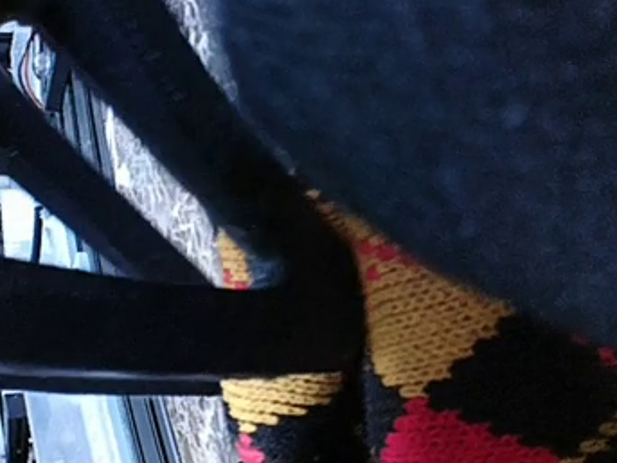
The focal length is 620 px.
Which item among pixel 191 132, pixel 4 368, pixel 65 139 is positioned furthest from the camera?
pixel 65 139

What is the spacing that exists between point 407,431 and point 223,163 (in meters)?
0.040

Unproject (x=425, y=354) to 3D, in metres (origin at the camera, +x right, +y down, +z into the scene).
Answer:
(0.013, 0.014, 0.069)

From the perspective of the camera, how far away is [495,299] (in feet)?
0.210

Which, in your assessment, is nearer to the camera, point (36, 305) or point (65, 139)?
point (36, 305)

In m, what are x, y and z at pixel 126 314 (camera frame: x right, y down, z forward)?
(-0.019, 0.009, 0.064)

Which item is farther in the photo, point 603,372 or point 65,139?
point 65,139

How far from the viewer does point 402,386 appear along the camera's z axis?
2.75 inches

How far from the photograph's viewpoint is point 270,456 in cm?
8.3

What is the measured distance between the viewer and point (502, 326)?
0.209 feet

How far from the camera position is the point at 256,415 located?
0.086 metres

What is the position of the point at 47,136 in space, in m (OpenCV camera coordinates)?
(-0.046, -0.016, 0.102)

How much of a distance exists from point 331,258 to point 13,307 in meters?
0.045

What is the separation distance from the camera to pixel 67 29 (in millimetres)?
71

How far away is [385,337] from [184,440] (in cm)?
11.9

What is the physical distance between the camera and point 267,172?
3.24 inches

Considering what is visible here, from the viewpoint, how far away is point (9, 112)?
98mm

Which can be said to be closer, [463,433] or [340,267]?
[463,433]

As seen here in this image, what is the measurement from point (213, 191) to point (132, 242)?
0.034m

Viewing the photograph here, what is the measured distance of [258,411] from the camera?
8.6 cm

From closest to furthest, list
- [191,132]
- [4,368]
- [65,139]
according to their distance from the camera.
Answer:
[4,368] < [191,132] < [65,139]

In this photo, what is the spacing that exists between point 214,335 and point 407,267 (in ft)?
0.079
